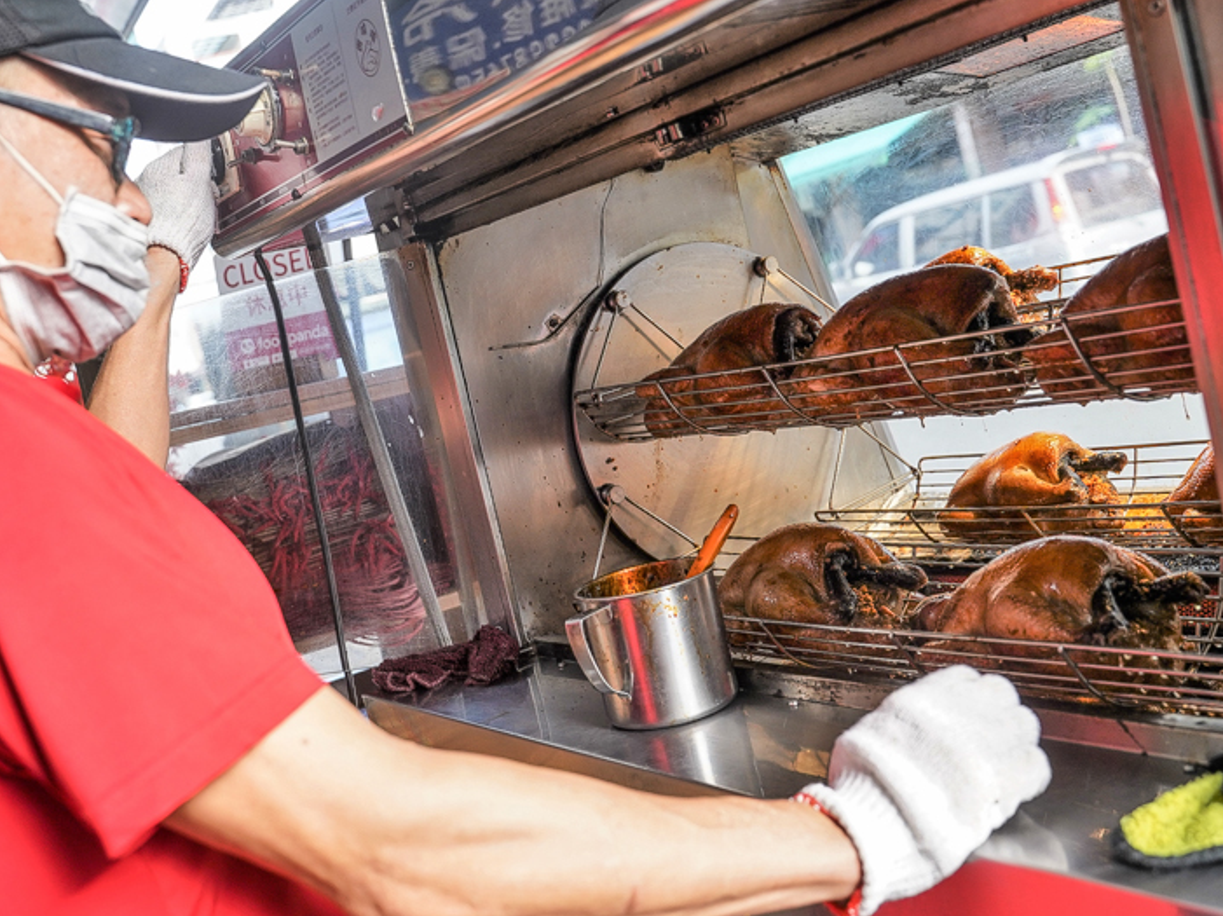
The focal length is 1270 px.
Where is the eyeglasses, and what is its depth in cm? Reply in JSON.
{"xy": [67, 117], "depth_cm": 71.6}
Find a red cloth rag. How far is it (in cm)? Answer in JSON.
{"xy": [452, 663], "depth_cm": 125.0}
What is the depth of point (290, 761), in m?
0.58
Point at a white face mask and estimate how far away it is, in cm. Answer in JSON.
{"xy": [79, 283], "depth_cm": 72.4}
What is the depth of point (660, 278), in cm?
135.3
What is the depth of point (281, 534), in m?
1.38
